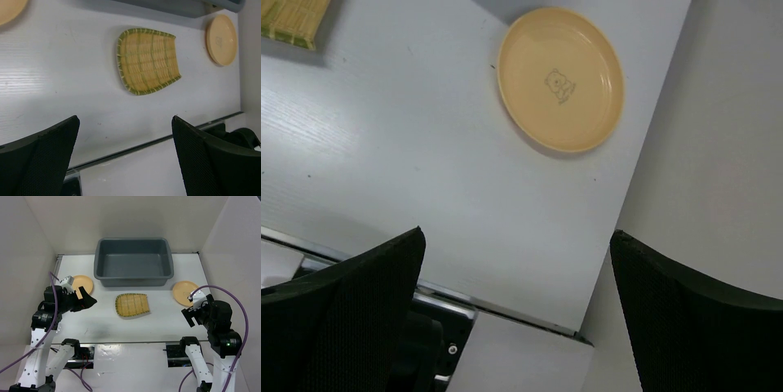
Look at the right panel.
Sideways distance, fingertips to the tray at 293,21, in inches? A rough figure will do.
9 in to the left
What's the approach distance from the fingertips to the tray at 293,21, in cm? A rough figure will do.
25 cm
